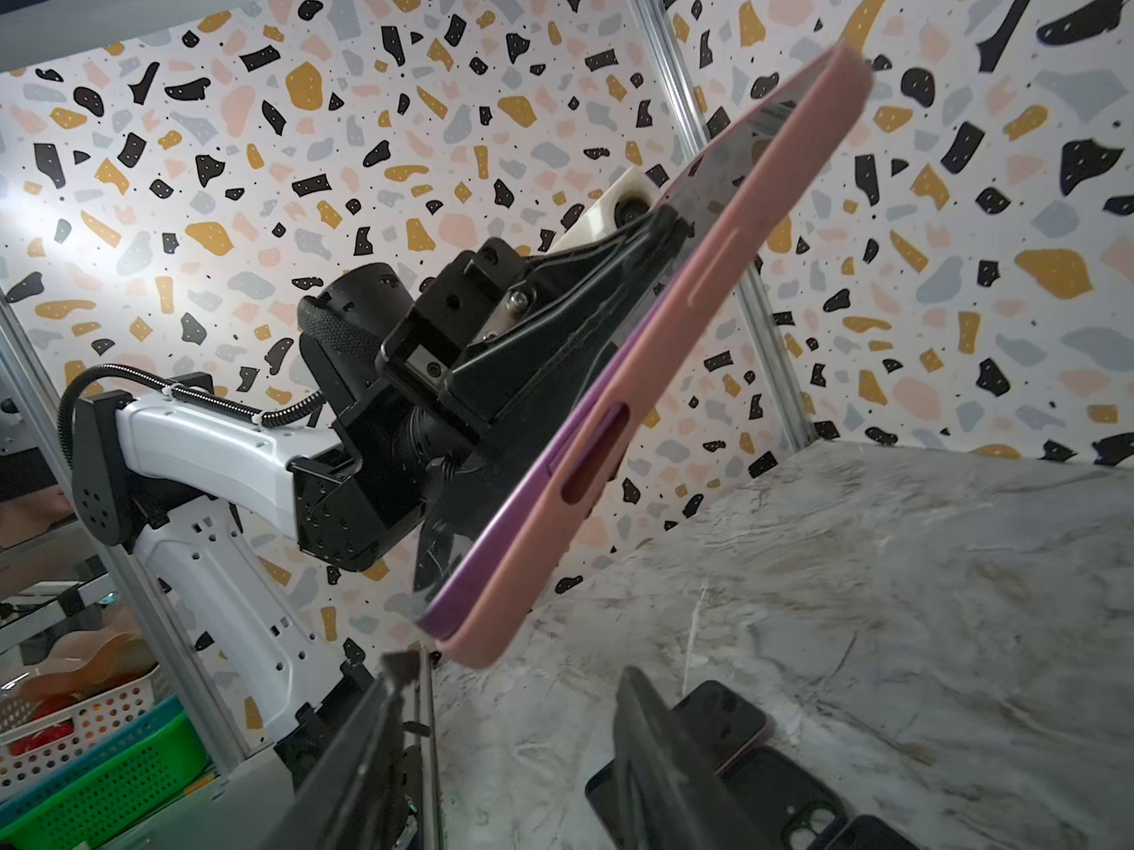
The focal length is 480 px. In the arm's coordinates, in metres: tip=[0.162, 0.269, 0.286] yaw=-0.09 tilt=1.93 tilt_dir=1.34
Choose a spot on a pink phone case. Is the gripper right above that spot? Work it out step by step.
Pink phone case: pixel (830, 90)
Where the gripper would land: (505, 692)
Error right in the image ≈ 0.102 m
Error up in the image ≈ 0.010 m
Image right, in the arm's axes = (cos(yaw), sin(yaw)) = (cos(-0.09), sin(-0.09)) = (0.996, -0.090)
Image up, in the arm's axes = (-sin(yaw), cos(yaw)) = (0.090, 0.996)
Move = error right × image right + error up × image up = 0.102 × (0.996, -0.090) + 0.010 × (0.090, 0.996) = (0.102, 0.001) m
Goal = tip + move = (0.162, 0.269) + (0.102, 0.001) = (0.264, 0.270) m
Distance to move = √(0.102² + 0.001²) = 0.102 m
Lined up (within 0.02 m)? 0.102 ≥ 0.02, so no
